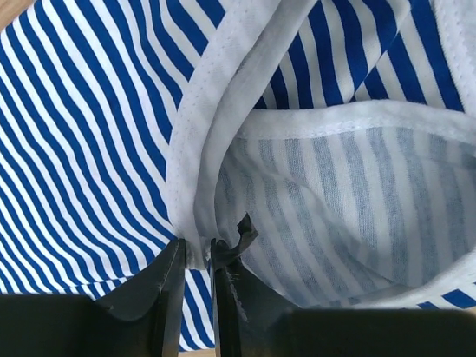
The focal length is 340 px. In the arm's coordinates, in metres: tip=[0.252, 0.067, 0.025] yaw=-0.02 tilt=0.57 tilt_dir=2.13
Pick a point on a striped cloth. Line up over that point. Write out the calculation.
Striped cloth: at (48, 130)
Spot straight below the gripper: (196, 249)
Offset right in the picture ≈ -0.085 m
Offset up in the picture ≈ 0.043 m
Picture right, in the arm's axes = (cos(yaw), sin(yaw)) = (cos(-0.02), sin(-0.02)) = (1.000, -0.020)
Picture up, in the arm's axes = (-sin(yaw), cos(yaw)) = (0.020, 1.000)
Move = offset right × picture right + offset up × picture up = -0.085 × (1.000, -0.020) + 0.043 × (0.020, 1.000) = (-0.084, 0.045) m
Target = tip + move = (0.252, 0.067) + (-0.084, 0.045) = (0.168, 0.112) m
Distance to move = √((-0.084)² + 0.045²) = 0.095 m
Lined up to begin with (within 0.02 m)? 0.095 ≥ 0.02, so no
